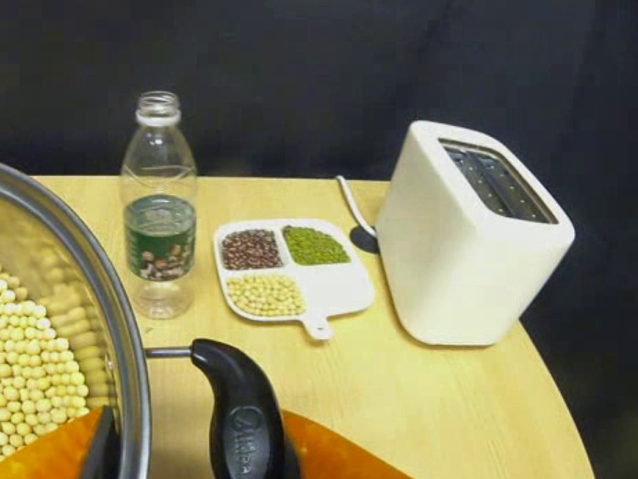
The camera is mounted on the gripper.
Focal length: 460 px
camera range to the spot at pixel x=233, y=471	99 mm.
distance from the spot at pixel x=289, y=436 to the spot at pixel x=251, y=425	13 mm.
farther from lens, the spot at pixel x=289, y=436 or the spot at pixel x=33, y=475	The spot at pixel x=289, y=436.
the spot at pixel x=251, y=425 depth value	109 mm.
distance the spot at pixel x=33, y=475 to the spot at pixel x=233, y=471	49 mm.
